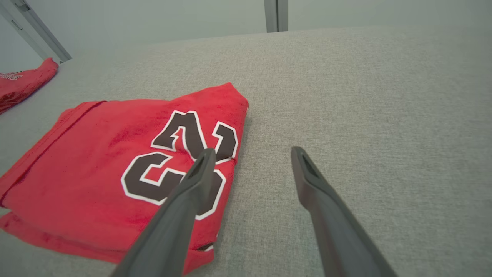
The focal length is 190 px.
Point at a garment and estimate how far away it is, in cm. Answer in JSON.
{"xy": [96, 154], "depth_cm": 17.2}
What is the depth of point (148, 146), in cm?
17.6
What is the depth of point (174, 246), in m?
0.061
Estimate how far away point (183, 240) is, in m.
0.067
